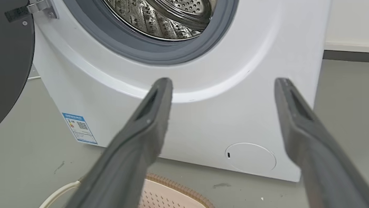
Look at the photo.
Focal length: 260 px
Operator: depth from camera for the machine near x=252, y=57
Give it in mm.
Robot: 430 millimeters
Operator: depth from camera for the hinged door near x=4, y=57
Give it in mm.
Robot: 481 millimeters
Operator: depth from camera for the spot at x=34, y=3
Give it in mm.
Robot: 499 millimeters
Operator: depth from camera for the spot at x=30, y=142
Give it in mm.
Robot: 889 millimeters
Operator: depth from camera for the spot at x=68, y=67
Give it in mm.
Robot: 594 millimeters
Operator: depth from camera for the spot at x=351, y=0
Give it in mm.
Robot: 795 millimeters
